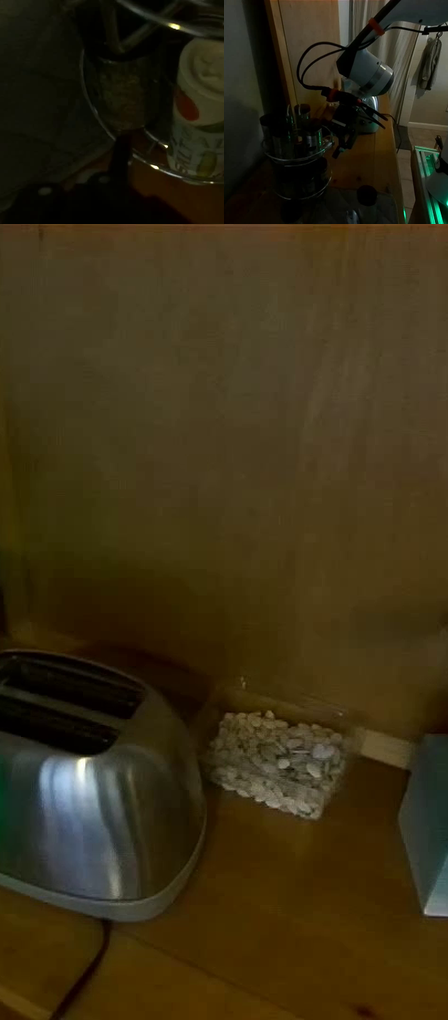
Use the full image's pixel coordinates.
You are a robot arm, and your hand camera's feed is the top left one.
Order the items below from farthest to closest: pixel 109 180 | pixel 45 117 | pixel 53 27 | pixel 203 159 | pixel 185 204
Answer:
pixel 53 27
pixel 45 117
pixel 185 204
pixel 203 159
pixel 109 180

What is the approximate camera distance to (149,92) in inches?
7.55

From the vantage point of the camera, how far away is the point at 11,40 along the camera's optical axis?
295 mm

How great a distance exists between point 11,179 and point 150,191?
9.0cm

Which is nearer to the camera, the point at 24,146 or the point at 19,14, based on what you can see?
the point at 24,146

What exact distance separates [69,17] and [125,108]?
0.446 ft

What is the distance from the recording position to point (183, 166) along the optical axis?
0.20m

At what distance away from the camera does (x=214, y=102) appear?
0.446 ft

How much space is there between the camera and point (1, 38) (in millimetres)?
298

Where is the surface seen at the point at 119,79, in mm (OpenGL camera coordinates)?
(4, 17, -177)

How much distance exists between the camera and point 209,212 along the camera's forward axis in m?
0.21

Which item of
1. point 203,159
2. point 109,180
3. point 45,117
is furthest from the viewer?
point 45,117

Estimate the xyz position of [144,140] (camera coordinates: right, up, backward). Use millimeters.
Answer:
(22, -20, -233)

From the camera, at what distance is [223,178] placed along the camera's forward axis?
0.21m

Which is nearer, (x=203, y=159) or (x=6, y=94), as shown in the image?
(x=203, y=159)

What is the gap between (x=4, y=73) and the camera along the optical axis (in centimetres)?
27.8

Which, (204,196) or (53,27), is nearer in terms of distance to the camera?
(204,196)

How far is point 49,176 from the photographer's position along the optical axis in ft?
0.76

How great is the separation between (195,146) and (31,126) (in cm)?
12.7

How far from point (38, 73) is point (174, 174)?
133 mm

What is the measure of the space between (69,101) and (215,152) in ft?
0.41

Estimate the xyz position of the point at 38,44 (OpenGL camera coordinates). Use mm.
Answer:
(-59, 55, -290)
